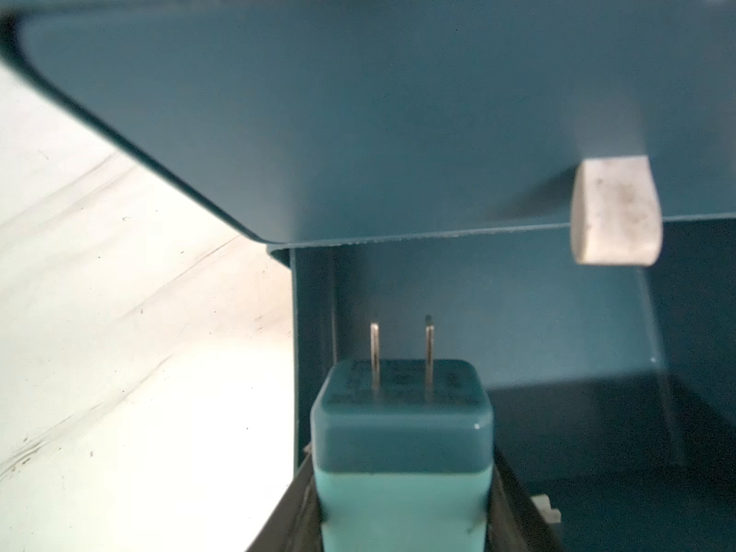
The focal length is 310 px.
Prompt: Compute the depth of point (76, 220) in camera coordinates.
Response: approx. 0.280m

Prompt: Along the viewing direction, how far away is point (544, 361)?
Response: approx. 0.187m

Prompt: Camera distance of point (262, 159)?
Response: approx. 0.068m

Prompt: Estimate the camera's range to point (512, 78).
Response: approx. 0.049m

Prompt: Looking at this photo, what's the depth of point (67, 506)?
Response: approx. 0.236m

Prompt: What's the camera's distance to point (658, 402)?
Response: approx. 0.177m

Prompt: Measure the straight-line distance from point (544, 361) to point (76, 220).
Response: approx. 0.375m

